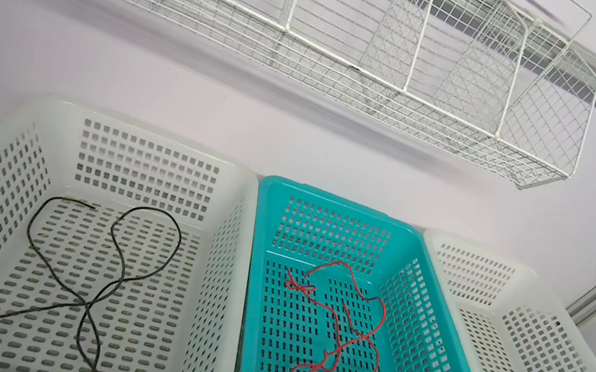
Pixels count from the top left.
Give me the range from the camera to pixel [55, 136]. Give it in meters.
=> Roughly 0.485 meters
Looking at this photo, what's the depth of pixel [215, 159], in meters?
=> Roughly 0.522 meters
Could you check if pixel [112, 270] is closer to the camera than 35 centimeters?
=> No
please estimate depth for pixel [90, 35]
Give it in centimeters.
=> Roughly 51.4 centimeters
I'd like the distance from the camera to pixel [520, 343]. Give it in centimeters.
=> Roughly 63.3 centimeters
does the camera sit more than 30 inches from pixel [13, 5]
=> No
